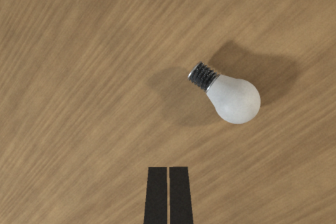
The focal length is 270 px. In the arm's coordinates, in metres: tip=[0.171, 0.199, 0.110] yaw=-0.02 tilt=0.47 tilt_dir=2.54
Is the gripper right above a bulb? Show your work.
Bulb: pixel (227, 94)
Spot straight below the gripper: (238, 88)
Error right in the picture ≈ -0.010 m
Error up in the picture ≈ -0.005 m
Picture right, in the arm's axes = (cos(yaw), sin(yaw)) = (cos(-0.02), sin(-0.02)) = (1.000, -0.020)
Picture up, in the arm's axes = (-sin(yaw), cos(yaw)) = (0.020, 1.000)
Move = error right × picture right + error up × picture up = -0.010 × (1.000, -0.020) + (-0.005) × (0.020, 1.000) = (-0.010, -0.005) m
New position = tip + move = (0.171, 0.199) + (-0.010, -0.005) = (0.161, 0.194) m
Length of the move = √((-0.010)² + (-0.005)²) = 0.011 m
Lined up (within 0.02 m)? 0.011 < 0.02, so yes
